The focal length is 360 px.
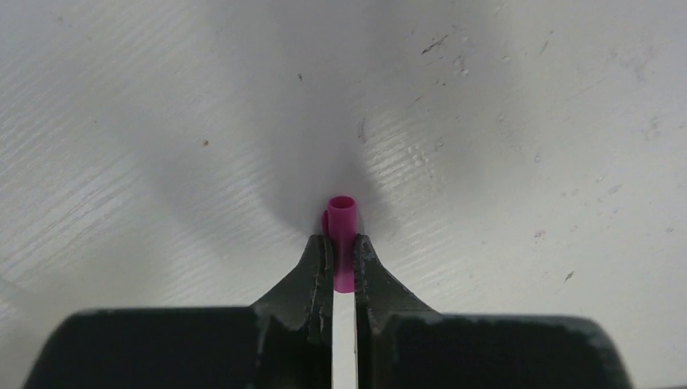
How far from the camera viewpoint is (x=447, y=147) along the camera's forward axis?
0.433 feet

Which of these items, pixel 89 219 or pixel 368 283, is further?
pixel 89 219

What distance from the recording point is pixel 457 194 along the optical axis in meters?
0.142

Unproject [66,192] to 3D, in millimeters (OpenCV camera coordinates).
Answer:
(-97, -1, 127)

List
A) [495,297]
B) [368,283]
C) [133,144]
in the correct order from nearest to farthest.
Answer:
1. [368,283]
2. [133,144]
3. [495,297]

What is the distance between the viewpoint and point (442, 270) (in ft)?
0.528

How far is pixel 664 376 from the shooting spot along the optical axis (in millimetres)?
222

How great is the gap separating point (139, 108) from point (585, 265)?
19.7 centimetres

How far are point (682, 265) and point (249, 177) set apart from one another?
21.1cm

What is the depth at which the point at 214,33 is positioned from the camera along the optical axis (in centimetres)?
10.7

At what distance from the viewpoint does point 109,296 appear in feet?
0.499

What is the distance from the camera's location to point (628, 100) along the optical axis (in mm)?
130

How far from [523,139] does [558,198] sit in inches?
1.34

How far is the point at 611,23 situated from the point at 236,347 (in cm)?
14.6

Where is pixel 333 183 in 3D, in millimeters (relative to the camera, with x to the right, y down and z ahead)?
(-4, -4, 135)

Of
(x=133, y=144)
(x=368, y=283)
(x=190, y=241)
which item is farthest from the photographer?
(x=190, y=241)

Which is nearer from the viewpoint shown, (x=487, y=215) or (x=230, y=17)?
(x=230, y=17)

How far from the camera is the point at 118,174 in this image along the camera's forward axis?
0.126 meters

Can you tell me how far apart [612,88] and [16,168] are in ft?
0.683

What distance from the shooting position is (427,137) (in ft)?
0.425

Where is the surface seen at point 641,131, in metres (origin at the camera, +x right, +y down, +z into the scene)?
(0.115, -0.024, 0.136)

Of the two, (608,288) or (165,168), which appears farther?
(608,288)

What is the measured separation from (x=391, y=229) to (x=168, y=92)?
94mm
